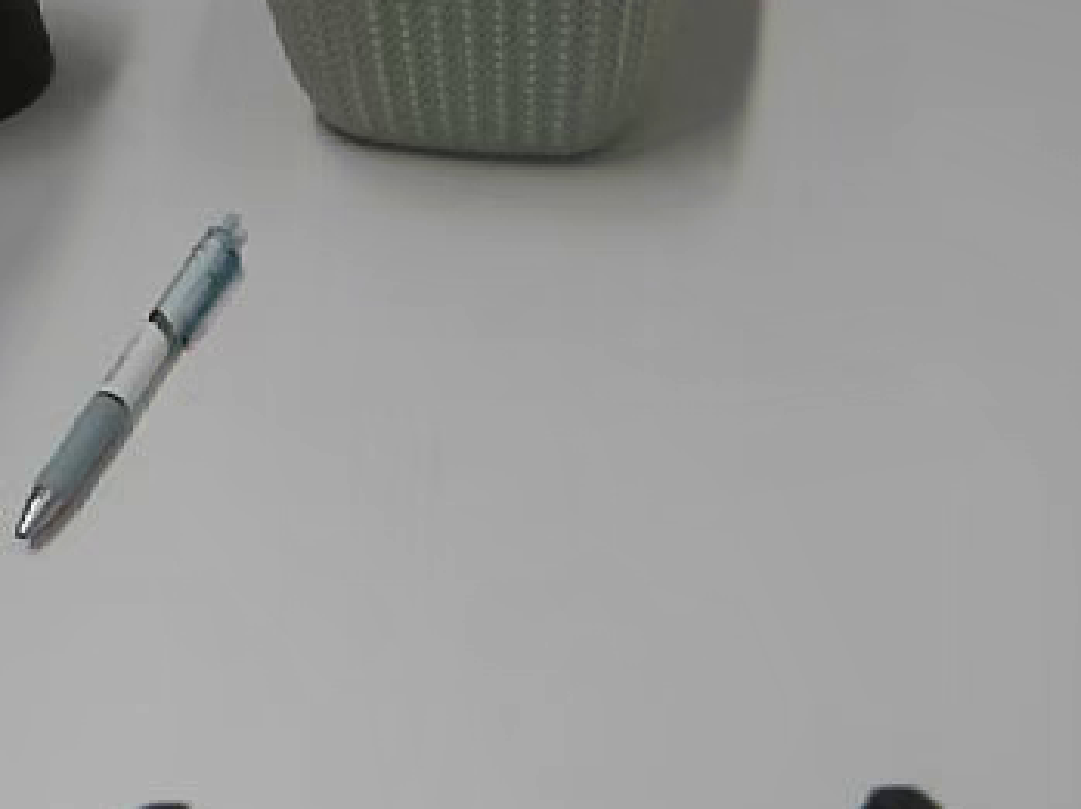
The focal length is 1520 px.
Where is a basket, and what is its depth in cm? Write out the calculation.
Location: (534, 63)
Edge pixels: (280, 34), (670, 34)
Apparent span = 670 − 280 = 390 px
Real span ≈ 13.2 cm
Distance = focal length × real span / apparent span = 1520 × 13.2 / 390 = 51.4 cm
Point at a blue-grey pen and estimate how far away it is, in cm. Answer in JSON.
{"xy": [178, 320], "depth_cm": 47.9}
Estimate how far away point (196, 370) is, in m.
0.475
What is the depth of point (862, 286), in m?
0.500
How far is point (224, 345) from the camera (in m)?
0.482
